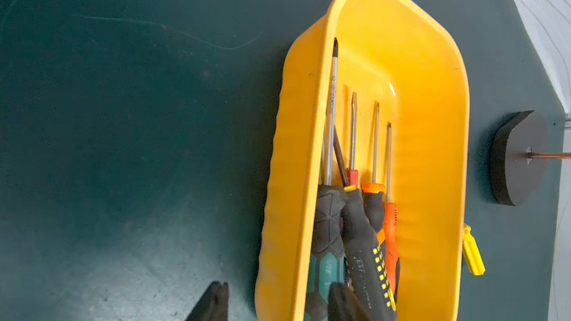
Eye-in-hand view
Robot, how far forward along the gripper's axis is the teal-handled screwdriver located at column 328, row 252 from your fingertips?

About 5.4 cm.

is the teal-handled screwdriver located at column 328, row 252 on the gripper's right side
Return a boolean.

true

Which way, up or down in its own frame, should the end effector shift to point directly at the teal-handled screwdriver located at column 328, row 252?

Down.

